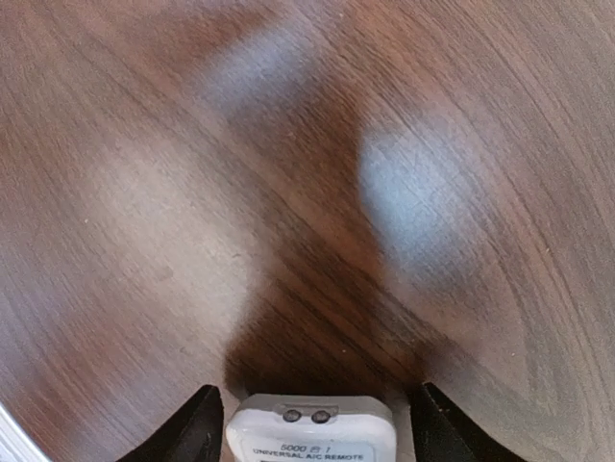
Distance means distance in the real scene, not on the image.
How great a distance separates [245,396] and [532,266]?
0.338 ft

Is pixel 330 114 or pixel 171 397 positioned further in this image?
pixel 171 397

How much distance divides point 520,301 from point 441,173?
4.8 centimetres

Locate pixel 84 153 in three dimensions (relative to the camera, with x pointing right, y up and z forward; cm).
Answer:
(-8.0, 2.6, 9.3)

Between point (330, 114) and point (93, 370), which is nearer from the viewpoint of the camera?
point (330, 114)

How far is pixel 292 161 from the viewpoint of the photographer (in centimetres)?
8.6

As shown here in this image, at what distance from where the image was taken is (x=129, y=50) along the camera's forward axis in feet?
0.28

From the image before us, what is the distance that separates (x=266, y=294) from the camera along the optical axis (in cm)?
9.3

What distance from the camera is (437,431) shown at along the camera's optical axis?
0.07 meters

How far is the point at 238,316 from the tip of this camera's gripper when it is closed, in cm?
3.7

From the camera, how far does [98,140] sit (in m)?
0.09

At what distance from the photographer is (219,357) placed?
0.10 meters

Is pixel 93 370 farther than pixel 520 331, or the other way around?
pixel 93 370

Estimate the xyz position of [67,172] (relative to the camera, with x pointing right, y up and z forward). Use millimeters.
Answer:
(-89, 20, 95)

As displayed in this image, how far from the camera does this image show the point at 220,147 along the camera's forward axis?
8.7 centimetres

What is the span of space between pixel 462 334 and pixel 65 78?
6.47 inches

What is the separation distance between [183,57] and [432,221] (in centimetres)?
8.7

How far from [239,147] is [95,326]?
91 millimetres

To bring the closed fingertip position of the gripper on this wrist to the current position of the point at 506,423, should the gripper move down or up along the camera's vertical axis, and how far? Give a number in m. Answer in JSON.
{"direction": "down", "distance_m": 0.019}

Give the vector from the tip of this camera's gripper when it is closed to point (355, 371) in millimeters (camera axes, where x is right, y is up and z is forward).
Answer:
(12, 10, 3)

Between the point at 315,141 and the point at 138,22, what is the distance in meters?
0.07

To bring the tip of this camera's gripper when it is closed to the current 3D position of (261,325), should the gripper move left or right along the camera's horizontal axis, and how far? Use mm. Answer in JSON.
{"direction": "left", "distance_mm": 17}

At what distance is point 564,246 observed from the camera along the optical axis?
0.266ft

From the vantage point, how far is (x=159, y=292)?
3.85 inches

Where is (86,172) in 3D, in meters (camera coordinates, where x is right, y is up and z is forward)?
(-0.079, 0.020, 0.094)
